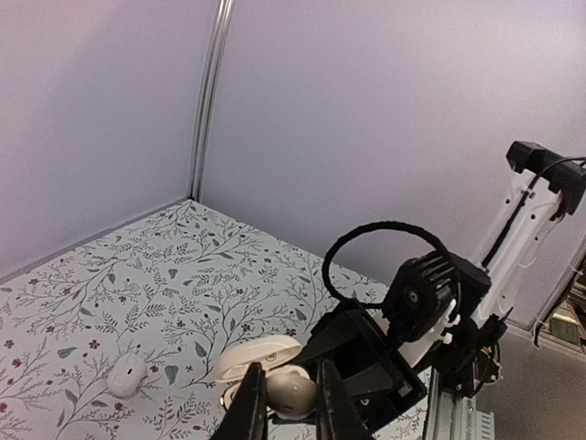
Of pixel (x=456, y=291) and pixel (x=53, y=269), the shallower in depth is pixel (x=456, y=291).
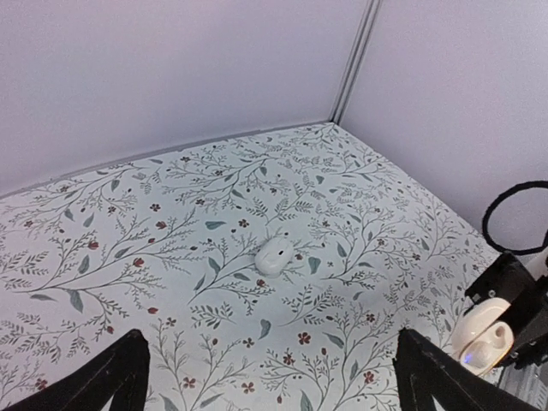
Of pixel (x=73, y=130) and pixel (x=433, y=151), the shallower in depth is pixel (x=73, y=130).
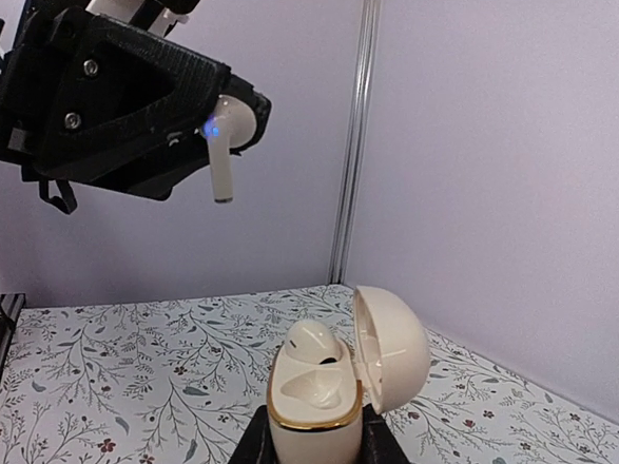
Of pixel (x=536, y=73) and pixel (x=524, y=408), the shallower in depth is pixel (x=524, y=408).
